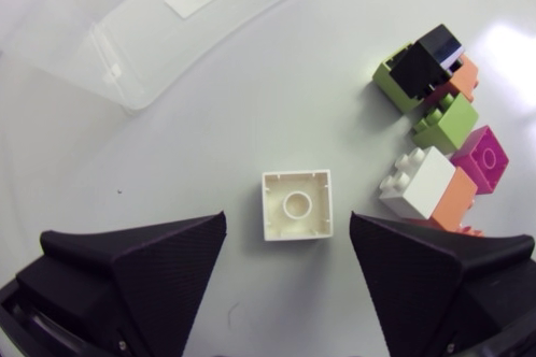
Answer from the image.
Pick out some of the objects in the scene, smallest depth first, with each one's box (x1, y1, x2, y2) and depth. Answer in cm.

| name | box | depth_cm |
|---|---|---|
| orange building block | [413, 168, 478, 232] | 10.0 |
| white square toy block | [379, 146, 455, 219] | 10.3 |
| white square toy block | [262, 170, 333, 241] | 10.7 |
| green building block | [412, 94, 478, 154] | 10.8 |
| orange building block | [420, 54, 479, 110] | 11.3 |
| magenta building block | [451, 126, 509, 194] | 11.6 |
| green building block | [372, 42, 422, 114] | 13.0 |

